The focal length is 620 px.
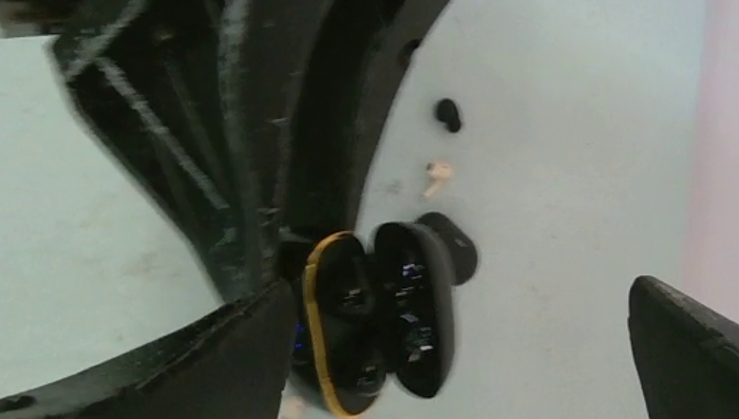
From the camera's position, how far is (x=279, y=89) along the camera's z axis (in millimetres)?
132

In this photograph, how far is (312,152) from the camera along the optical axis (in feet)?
0.561

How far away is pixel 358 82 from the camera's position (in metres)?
0.153

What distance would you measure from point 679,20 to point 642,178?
191mm

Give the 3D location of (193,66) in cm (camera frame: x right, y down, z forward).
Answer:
(-3.9, -3.2, 14.7)

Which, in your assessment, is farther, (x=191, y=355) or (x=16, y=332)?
(x=16, y=332)

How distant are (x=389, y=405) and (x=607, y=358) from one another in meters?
0.285

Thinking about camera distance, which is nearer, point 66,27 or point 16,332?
point 66,27

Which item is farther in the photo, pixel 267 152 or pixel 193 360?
pixel 267 152

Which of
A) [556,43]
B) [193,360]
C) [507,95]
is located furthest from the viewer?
[556,43]

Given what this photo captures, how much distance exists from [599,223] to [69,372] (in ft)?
1.508

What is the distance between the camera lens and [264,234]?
154 mm

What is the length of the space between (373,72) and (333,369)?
76 millimetres

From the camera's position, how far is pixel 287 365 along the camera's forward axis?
14.9 cm

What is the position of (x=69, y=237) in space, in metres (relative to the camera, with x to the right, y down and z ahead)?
(-0.146, 0.014, 0.328)

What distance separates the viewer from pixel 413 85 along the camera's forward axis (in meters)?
0.444

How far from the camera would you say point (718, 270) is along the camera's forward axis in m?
0.666

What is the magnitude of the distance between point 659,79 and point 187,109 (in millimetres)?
614

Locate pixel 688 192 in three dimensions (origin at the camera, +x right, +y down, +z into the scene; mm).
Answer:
(381, -20, 692)

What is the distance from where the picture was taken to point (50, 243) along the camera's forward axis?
1.060 feet

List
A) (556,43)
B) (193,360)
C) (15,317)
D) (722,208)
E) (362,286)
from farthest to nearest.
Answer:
(722,208) → (556,43) → (15,317) → (362,286) → (193,360)

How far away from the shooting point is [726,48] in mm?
676

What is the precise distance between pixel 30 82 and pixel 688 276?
2.210 ft
